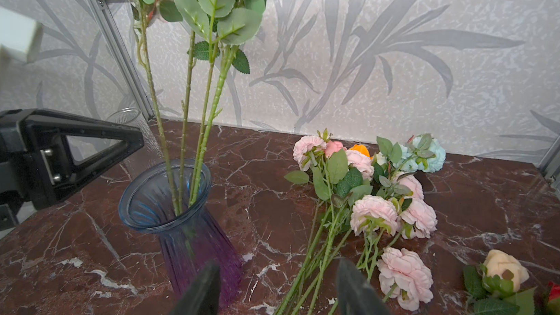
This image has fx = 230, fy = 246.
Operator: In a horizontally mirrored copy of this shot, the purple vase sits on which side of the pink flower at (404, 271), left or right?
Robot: right
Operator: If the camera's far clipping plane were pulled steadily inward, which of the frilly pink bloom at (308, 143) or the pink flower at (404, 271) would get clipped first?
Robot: the frilly pink bloom
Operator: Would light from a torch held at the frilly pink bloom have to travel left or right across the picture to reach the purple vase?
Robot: left
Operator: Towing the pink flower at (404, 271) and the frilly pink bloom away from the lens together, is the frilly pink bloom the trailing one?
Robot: no
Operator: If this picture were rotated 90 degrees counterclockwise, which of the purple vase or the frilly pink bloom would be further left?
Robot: the frilly pink bloom
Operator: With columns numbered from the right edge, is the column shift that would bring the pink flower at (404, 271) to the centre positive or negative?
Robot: positive
